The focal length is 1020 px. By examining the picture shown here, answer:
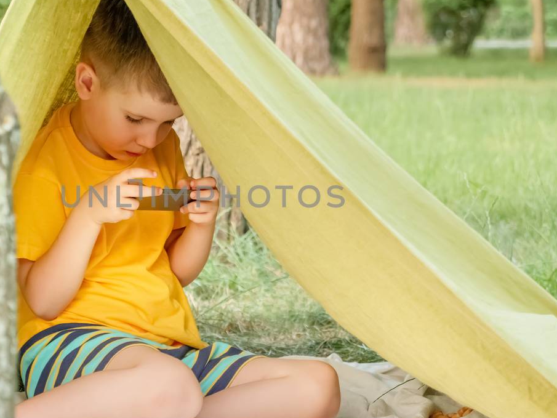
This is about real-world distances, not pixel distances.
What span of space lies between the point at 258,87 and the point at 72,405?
752 millimetres

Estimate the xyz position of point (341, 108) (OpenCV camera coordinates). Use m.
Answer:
(0.48, -0.77, 7.87)

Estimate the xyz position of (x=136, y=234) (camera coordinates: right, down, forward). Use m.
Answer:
(-0.34, 0.06, 2.41)

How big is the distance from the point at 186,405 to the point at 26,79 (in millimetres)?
763

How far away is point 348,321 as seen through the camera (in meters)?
2.21

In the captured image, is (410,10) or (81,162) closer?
(81,162)

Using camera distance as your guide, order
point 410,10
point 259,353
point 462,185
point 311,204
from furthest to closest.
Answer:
point 410,10 → point 462,185 → point 259,353 → point 311,204

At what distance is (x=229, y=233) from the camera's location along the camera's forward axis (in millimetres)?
3860

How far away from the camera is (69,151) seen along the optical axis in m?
2.34

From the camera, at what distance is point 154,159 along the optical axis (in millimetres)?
2500

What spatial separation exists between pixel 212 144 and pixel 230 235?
161cm

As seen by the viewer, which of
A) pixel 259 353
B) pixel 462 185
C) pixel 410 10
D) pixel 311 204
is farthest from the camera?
pixel 410 10

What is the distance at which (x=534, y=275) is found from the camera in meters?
3.49

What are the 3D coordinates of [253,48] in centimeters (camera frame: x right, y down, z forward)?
(-5, -36, 228)

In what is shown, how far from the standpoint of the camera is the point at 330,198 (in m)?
2.04

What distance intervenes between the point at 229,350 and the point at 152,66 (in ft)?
2.31

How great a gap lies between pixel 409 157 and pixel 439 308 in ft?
12.8

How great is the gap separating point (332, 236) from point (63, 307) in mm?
615

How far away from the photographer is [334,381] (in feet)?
7.67

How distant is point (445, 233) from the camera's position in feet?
7.71

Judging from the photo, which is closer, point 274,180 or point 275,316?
point 274,180

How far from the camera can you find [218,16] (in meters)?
2.26

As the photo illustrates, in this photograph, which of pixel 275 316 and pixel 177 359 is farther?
pixel 275 316
